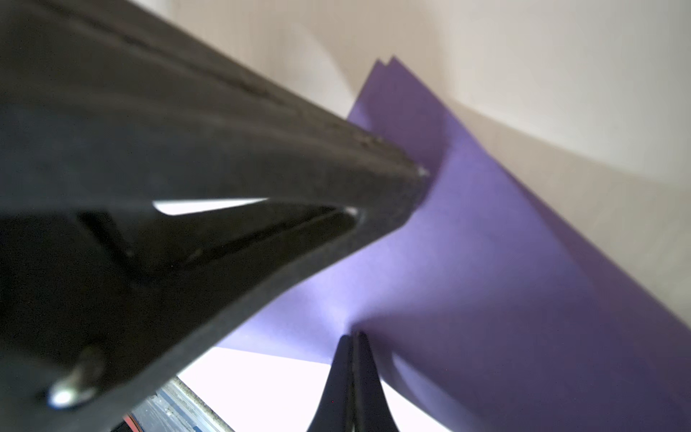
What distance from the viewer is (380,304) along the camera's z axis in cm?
8.1

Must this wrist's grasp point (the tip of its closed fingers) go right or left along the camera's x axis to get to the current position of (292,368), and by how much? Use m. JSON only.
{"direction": "left", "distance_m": 0.031}

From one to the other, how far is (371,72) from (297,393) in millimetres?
161

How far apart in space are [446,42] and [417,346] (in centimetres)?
7.9

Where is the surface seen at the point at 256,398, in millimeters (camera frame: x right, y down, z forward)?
(-67, 127, 178)

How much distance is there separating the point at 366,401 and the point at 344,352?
19 mm

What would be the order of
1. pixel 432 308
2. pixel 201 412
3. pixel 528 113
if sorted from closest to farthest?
pixel 528 113
pixel 432 308
pixel 201 412

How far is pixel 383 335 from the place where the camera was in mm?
86

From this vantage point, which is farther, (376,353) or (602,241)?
(376,353)

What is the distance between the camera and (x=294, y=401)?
150 millimetres

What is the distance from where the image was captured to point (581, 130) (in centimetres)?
4.2

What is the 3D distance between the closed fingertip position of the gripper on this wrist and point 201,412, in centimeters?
27.3

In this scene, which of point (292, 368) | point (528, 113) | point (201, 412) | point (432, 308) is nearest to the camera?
point (528, 113)

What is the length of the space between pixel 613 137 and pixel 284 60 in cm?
7.2

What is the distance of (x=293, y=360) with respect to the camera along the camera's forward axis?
0.13 metres

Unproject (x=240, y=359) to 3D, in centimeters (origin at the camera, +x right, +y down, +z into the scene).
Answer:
(-7.3, 9.4, 16.6)

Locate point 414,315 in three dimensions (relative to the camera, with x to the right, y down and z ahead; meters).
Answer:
(0.021, 0.030, 0.076)

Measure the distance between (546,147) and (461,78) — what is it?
0.02 meters

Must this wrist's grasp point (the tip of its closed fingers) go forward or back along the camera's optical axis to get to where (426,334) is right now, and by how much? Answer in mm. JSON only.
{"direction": "back", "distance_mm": 19}

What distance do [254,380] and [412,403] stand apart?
12.5cm

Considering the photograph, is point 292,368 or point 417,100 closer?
point 417,100

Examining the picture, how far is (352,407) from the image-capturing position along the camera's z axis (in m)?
0.07

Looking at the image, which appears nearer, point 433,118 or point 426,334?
point 433,118

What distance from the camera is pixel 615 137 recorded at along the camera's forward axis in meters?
0.04

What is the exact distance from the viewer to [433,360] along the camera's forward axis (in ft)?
0.26

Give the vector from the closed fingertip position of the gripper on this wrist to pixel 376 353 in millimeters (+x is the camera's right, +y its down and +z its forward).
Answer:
(10, -2, -5)

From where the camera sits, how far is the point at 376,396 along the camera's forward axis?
0.07 meters
